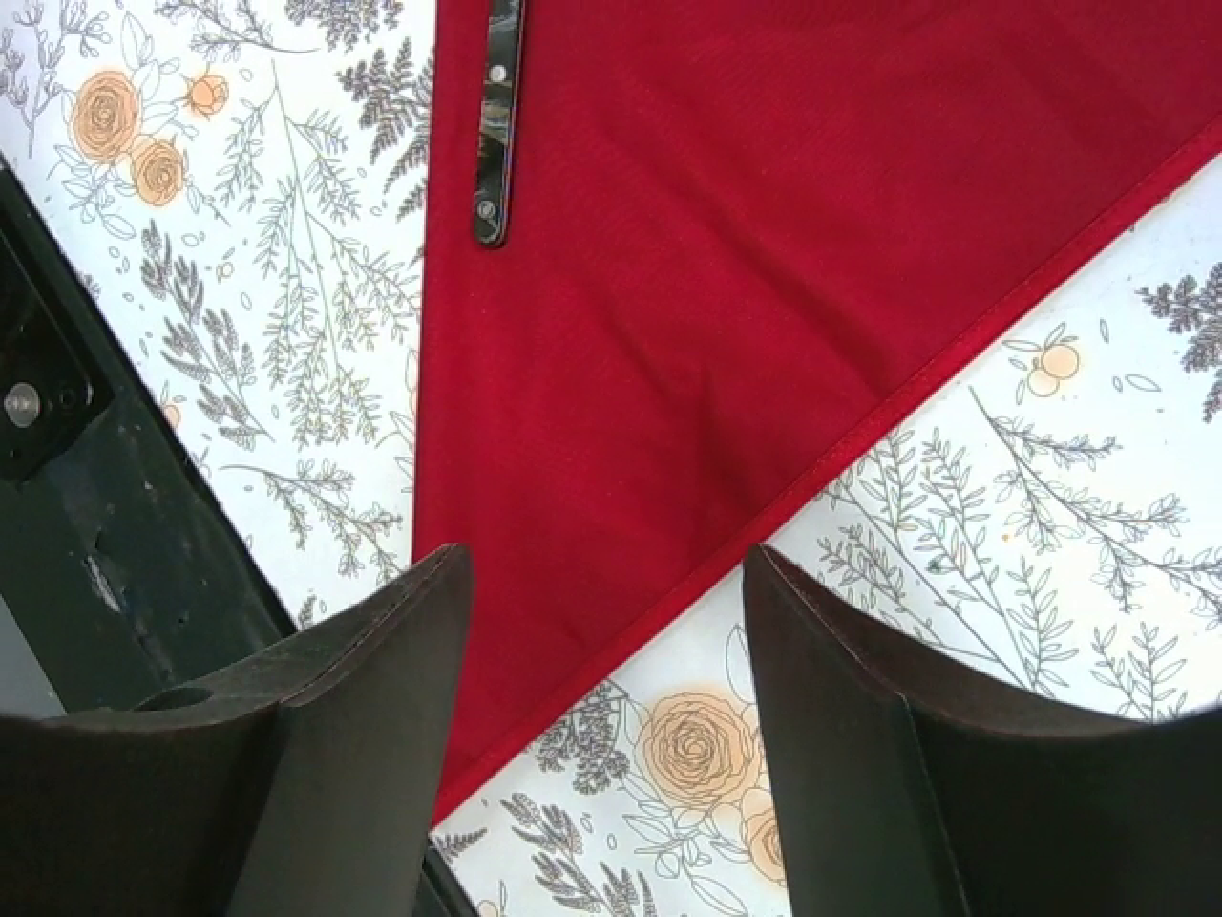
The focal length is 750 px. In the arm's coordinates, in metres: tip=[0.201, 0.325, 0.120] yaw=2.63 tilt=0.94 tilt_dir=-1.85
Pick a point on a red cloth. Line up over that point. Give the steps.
Red cloth: at (787, 205)
Going straight down, the gripper lands at: (701, 534)
Offset right in the picture ≈ 0.029 m
Offset up in the picture ≈ 0.104 m
Picture right, in the arm's axes = (cos(yaw), sin(yaw)) = (cos(2.63), sin(2.63)) = (-0.872, 0.490)
Picture up, in the arm's axes = (-sin(yaw), cos(yaw)) = (-0.490, -0.872)
Move = offset right × picture right + offset up × picture up = 0.029 × (-0.872, 0.490) + 0.104 × (-0.490, -0.872) = (-0.076, -0.076) m
Goal = tip + move = (0.201, 0.325) + (-0.076, -0.076) = (0.125, 0.249) m
Distance to move = √((-0.076)² + (-0.076)²) = 0.107 m
Lined up already (within 0.02 m)? 0.107 ≥ 0.02, so no
